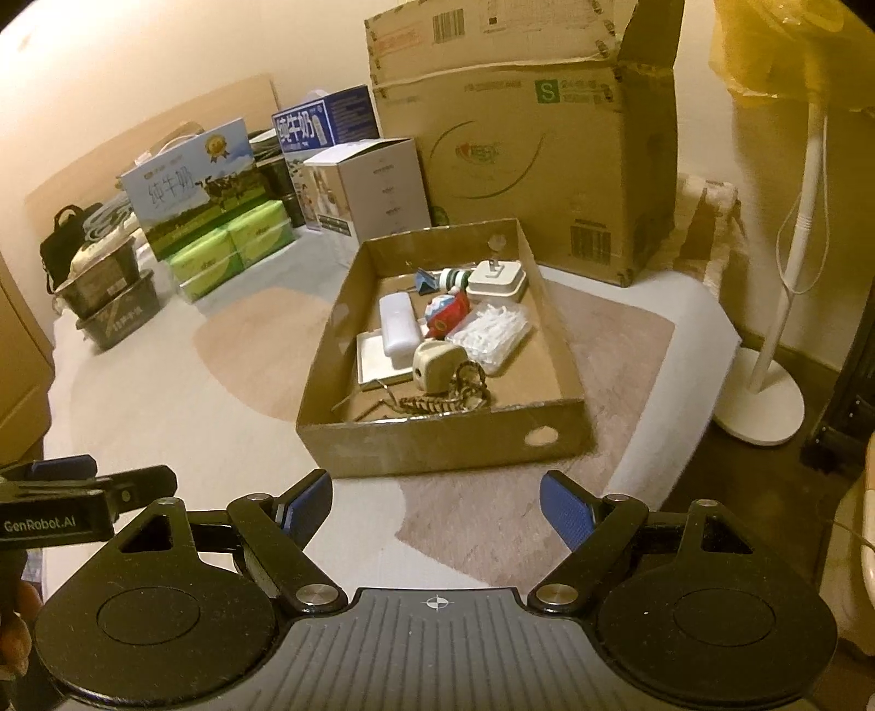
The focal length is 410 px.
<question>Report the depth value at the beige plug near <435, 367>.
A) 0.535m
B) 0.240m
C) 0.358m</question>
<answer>C</answer>
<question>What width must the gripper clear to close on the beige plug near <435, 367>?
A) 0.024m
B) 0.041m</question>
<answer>B</answer>
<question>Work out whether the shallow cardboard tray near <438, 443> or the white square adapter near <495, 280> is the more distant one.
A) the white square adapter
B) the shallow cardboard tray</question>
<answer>A</answer>
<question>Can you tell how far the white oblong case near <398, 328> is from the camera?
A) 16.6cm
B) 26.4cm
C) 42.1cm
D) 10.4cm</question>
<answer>C</answer>
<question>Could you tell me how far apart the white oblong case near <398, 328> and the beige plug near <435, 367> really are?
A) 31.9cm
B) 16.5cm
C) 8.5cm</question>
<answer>C</answer>
